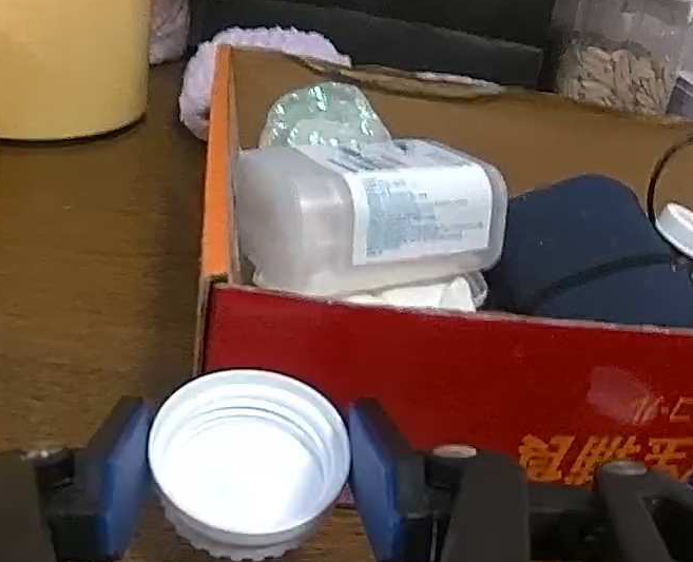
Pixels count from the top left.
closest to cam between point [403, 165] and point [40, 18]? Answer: Point [403, 165].
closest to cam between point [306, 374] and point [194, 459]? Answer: Point [194, 459].
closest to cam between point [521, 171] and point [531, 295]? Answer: Point [531, 295].
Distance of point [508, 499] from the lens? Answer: 0.094 m.
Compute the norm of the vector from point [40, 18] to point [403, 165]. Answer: 0.217 m.
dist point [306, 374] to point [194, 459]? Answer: 0.045 m.
